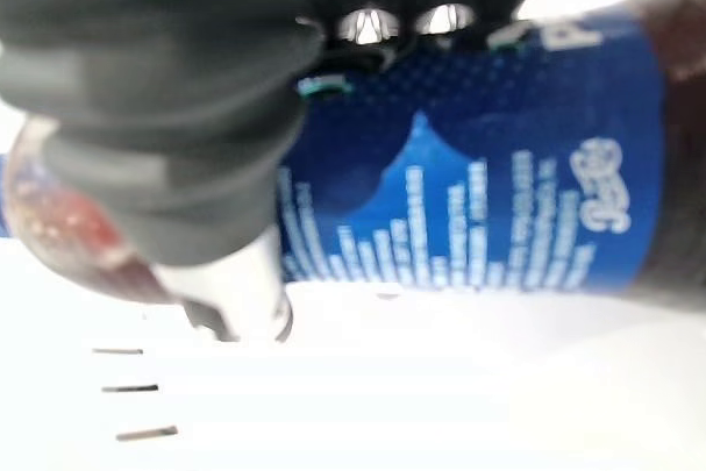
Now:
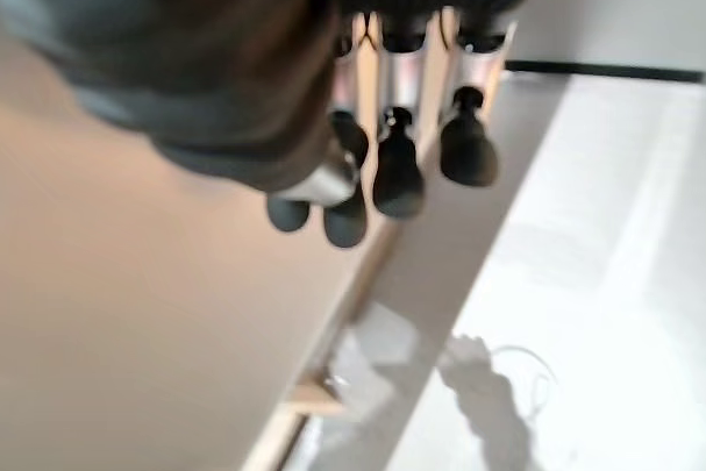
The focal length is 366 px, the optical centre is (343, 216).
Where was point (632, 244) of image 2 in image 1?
out of view
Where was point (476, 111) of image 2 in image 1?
moved
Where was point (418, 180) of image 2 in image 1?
moved
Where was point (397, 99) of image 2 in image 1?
moved
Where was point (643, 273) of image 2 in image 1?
out of view
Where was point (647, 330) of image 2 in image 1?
out of view
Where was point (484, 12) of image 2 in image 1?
on the gripper
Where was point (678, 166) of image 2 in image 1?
out of view
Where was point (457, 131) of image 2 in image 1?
moved
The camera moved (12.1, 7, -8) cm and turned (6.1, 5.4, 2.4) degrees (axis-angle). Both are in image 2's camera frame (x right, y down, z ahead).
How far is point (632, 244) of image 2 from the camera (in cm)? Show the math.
Same point in image 1: out of view, so can't triangulate
Depth by eye ≈ 72.5 cm
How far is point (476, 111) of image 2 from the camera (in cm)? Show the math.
Same point in image 1: it moved, so can't triangulate
Depth by eye ≈ 14.7 cm
